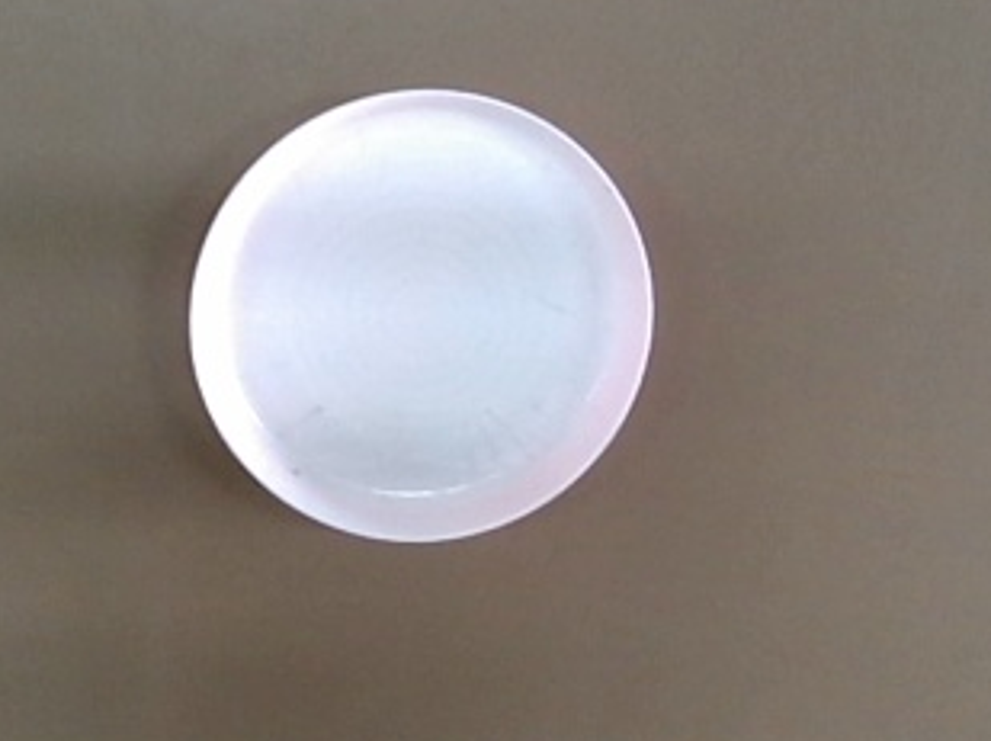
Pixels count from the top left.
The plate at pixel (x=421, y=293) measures 18.5 centimetres across.
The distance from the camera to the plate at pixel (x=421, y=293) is 50.7 centimetres.
